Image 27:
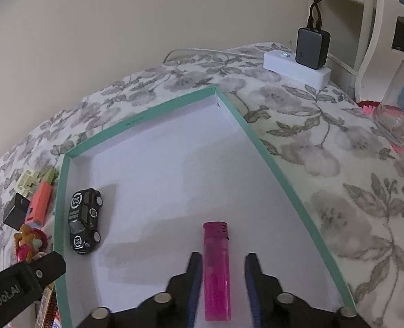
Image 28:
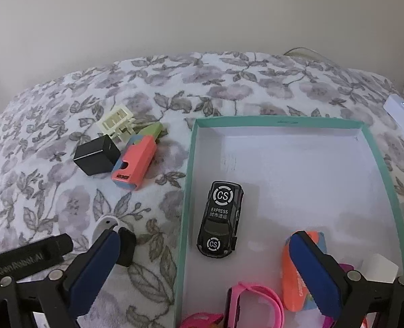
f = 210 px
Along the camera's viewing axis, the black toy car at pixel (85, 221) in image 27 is 0.185 m out.
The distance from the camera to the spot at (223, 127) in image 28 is 0.250 m.
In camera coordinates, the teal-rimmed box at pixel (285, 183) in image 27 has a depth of 0.164 m.
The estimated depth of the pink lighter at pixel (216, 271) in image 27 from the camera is 0.141 m.
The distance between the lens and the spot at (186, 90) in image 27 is 0.335 m.
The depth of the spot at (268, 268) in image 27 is 0.143 m.
